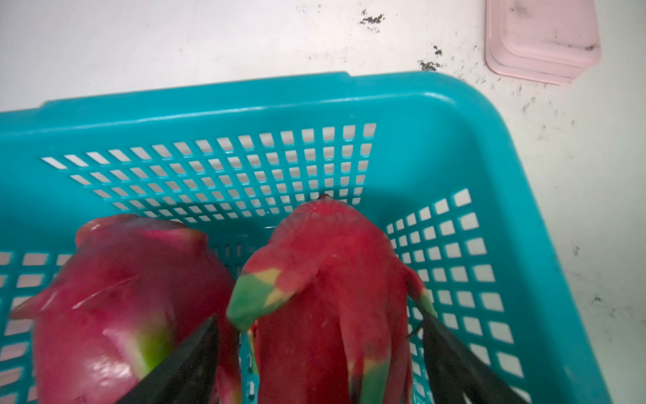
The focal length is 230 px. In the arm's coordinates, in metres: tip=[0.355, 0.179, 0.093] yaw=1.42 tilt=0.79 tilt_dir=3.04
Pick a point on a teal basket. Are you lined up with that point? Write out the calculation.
Teal basket: pixel (209, 101)
Spot straight below the gripper: (319, 328)
Offset right in the image ≈ -0.047 m
Offset up in the image ≈ 0.088 m
Image right, in the arm's axes = (cos(yaw), sin(yaw)) = (cos(1.42), sin(1.42)) = (0.150, 0.989)
Image up, in the arm's axes = (-sin(yaw), cos(yaw)) = (-0.989, 0.150)
Move = offset right × image right + offset up × image up = -0.047 × (0.150, 0.989) + 0.088 × (-0.989, 0.150) = (-0.094, -0.033) m
New position = tip + move = (0.355, 0.179) + (-0.094, -0.033) = (0.261, 0.146) m
Distance to move = √((-0.094)² + (-0.033)²) = 0.100 m
Lined up (within 0.02 m)? 0.100 ≥ 0.02, so no
